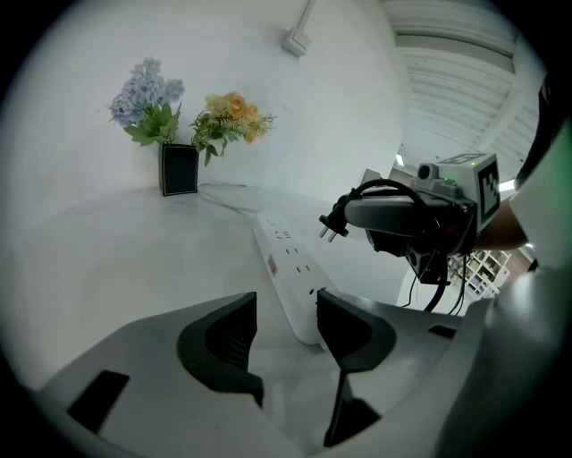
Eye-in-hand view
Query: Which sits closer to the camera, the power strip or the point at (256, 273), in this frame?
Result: The power strip.
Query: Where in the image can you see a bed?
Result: Not in this picture.
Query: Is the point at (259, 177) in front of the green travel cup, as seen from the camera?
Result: No green travel cup visible.
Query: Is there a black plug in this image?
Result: Yes.
